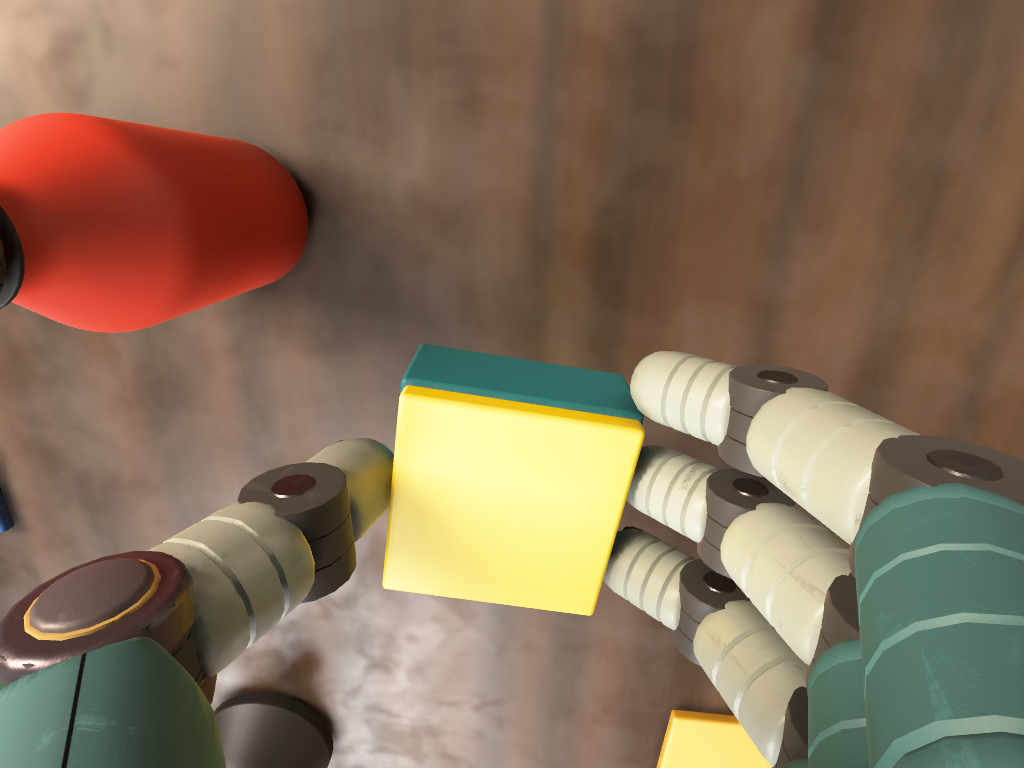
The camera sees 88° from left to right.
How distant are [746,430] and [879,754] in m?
0.095

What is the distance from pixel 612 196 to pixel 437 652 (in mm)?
302

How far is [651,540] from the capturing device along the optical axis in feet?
0.665

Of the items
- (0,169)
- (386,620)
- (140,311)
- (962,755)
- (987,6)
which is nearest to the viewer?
(962,755)

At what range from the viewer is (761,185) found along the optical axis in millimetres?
249

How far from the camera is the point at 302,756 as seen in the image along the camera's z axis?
14.08 inches

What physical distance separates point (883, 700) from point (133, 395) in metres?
0.348

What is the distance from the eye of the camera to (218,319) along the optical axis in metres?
0.281

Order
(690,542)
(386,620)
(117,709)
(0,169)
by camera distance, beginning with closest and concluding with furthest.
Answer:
(117,709)
(0,169)
(690,542)
(386,620)

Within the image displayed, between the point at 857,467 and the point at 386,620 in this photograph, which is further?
the point at 386,620

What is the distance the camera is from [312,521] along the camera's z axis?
0.152m

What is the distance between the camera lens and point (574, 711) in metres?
0.369

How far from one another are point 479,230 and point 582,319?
0.068m

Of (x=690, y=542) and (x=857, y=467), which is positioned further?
(x=690, y=542)

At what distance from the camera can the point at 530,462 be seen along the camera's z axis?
18.0cm

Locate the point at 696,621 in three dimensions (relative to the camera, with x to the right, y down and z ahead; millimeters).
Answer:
(60, 78, 175)

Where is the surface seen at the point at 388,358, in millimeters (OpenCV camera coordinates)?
(-66, -14, 285)

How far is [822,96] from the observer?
23.6 cm

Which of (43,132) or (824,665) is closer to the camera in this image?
(824,665)

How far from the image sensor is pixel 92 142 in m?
0.153

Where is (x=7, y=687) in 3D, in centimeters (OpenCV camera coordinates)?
(-9.4, 5.6, 9.9)

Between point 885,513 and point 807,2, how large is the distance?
230 mm

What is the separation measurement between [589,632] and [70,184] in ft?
1.111
